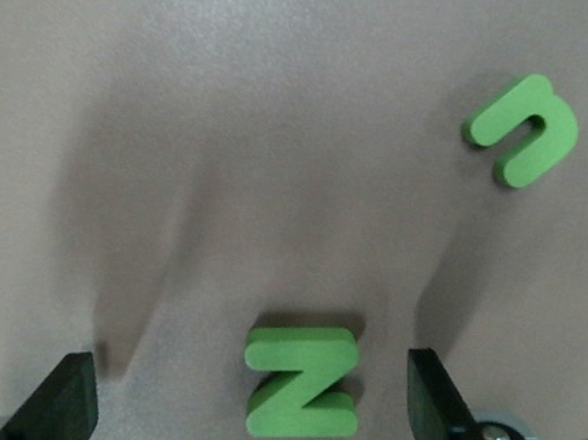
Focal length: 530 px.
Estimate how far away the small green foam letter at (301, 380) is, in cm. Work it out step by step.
True size: about 3.1 cm
Endpoints: (301, 328), (301, 436)
Size in pixels = 436 - 328 = 108 px
Distance from the camera = focal length * true size / size in pixels = 530 * 3.1 / 108 = 15.2 cm
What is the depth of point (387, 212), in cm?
14.6
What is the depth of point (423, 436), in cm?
13.1
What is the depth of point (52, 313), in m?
0.150
